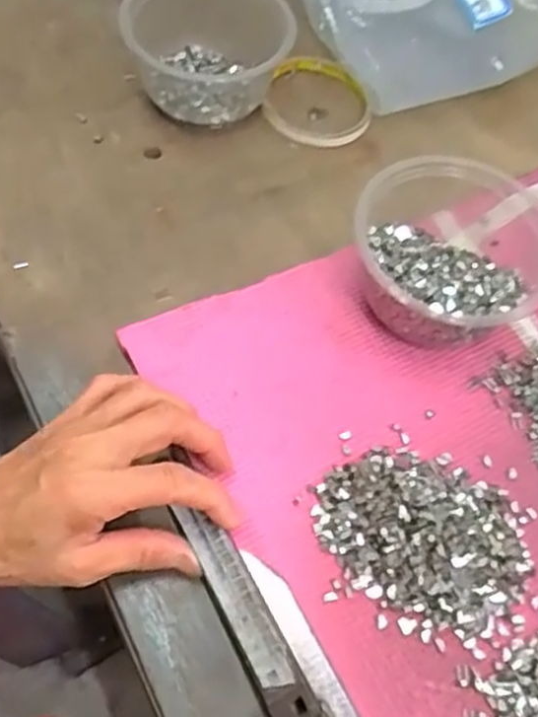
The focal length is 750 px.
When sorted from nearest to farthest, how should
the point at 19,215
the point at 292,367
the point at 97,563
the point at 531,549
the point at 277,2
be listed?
the point at 97,563, the point at 531,549, the point at 292,367, the point at 19,215, the point at 277,2

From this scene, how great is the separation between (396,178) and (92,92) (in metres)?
0.244

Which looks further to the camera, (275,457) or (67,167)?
(67,167)

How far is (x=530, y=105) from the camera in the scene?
22.81 inches

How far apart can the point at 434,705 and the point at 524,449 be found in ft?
0.486

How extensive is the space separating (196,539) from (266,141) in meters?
0.295

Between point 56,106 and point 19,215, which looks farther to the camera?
point 56,106

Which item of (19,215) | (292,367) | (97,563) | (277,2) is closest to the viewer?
(97,563)

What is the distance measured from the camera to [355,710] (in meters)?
0.342

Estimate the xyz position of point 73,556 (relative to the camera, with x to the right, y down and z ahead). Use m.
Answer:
(-0.091, 0.092, 0.345)

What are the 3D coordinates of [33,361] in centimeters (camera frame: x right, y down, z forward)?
(-13.7, 0.2, 43.4)

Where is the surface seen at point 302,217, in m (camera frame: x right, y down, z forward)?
(0.022, -0.093, 0.499)

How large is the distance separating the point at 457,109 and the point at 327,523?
0.346 meters

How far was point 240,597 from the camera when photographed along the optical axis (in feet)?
1.161

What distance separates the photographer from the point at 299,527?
1.262ft

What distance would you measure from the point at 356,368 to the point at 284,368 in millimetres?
43

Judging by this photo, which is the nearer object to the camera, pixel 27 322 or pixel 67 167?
pixel 27 322

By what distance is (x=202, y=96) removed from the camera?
0.532 meters

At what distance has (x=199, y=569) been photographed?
36.7 cm

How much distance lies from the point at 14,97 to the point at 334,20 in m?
0.246

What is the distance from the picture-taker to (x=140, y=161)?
0.515 m

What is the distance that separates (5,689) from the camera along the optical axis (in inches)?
37.75

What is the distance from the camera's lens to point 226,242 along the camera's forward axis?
487 mm
